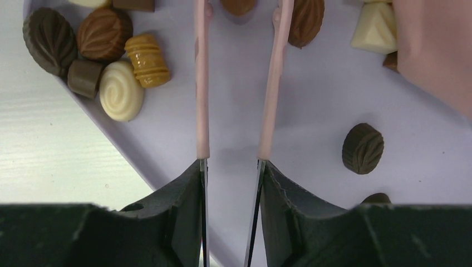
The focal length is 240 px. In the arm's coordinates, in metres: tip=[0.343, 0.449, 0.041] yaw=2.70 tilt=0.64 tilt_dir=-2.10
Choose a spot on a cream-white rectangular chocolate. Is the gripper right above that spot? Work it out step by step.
Cream-white rectangular chocolate: pixel (374, 38)
Where the gripper would land: (230, 148)
Error right in the picture: about 0.084 m
Error up in the picture: about 0.074 m
Picture right, in the arm's axes = (cos(yaw), sin(yaw)) = (cos(2.70), sin(2.70)) = (-0.904, 0.427)
Picture up, in the arm's axes = (-sin(yaw), cos(yaw)) = (-0.427, -0.904)
Move = error right * picture right + error up * picture up = 0.084 * (-0.904, 0.427) + 0.074 * (-0.427, -0.904) = (-0.108, -0.031) m
Goal = tip + move = (0.343, 0.449) + (-0.108, -0.031) = (0.235, 0.418) m
Length of the move = sqrt((-0.108)^2 + (-0.031)^2) = 0.112 m
Lined up (within 0.02 m)? 0.112 >= 0.02, so no
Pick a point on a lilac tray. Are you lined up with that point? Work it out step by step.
Lilac tray: pixel (341, 92)
Where the gripper would land: (230, 148)
Error right in the picture: about 0.076 m
Error up in the picture: about 0.041 m
Picture right, in the arm's axes = (cos(yaw), sin(yaw)) = (cos(2.70), sin(2.70)) = (-0.904, 0.427)
Picture up, in the arm's axes = (-sin(yaw), cos(yaw)) = (-0.427, -0.904)
Move = error right * picture right + error up * picture up = 0.076 * (-0.904, 0.427) + 0.041 * (-0.427, -0.904) = (-0.086, -0.005) m
Goal = tip + move = (0.343, 0.449) + (-0.086, -0.005) = (0.257, 0.444) m
Length of the move = sqrt((-0.086)^2 + (-0.005)^2) = 0.086 m
Lined up (within 0.02 m)? 0.086 >= 0.02, so no
